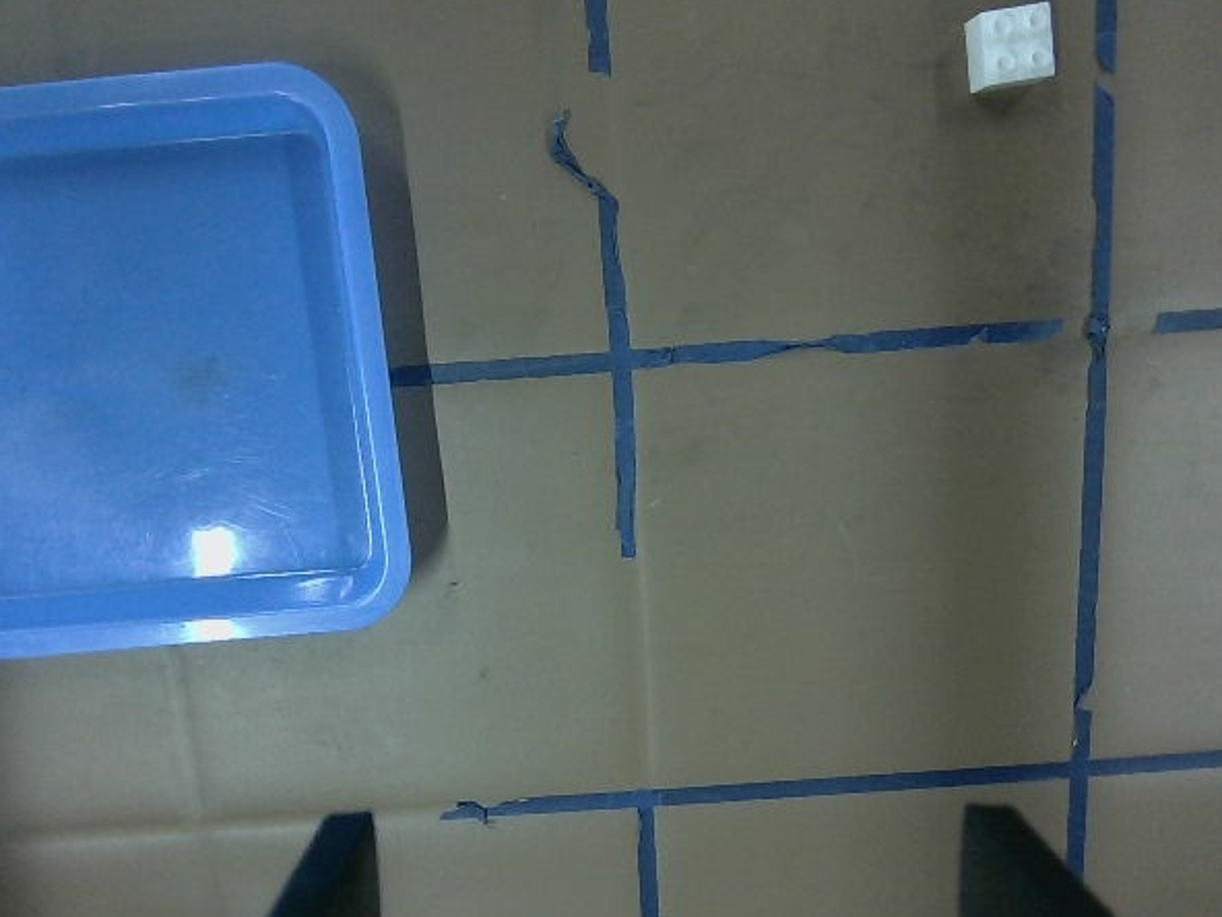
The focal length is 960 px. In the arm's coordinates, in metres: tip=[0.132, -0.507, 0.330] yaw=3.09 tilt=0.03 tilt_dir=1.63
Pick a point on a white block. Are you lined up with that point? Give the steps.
White block: pixel (1008, 40)
Where the gripper would land: (615, 506)
Offset right in the picture ≈ 0.176 m
Offset up in the picture ≈ 0.211 m
Picture right, in the arm's axes = (cos(yaw), sin(yaw)) = (cos(3.09), sin(3.09)) = (-0.999, 0.052)
Picture up, in the arm's axes = (-sin(yaw), cos(yaw)) = (-0.052, -0.999)
Move = offset right × picture right + offset up × picture up = 0.176 × (-0.999, 0.052) + 0.211 × (-0.052, -0.999) = (-0.187, -0.202) m
Goal = tip + move = (0.132, -0.507) + (-0.187, -0.202) = (-0.055, -0.709) m
Distance to move = √((-0.187)² + (-0.202)²) = 0.275 m
Lined up (within 0.02 m)? 0.275 ≥ 0.02, so no
